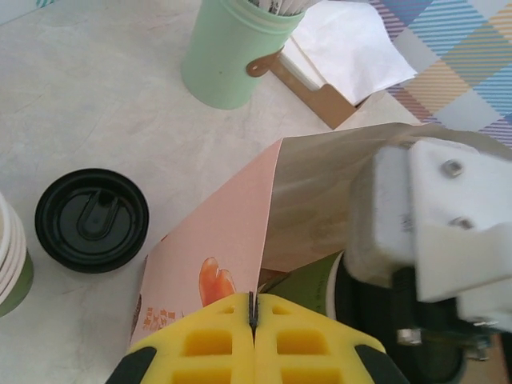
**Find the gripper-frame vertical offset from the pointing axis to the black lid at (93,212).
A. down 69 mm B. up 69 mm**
A

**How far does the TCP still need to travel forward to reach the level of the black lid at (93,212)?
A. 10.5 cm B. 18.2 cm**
B

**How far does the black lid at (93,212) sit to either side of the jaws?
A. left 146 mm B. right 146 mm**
A

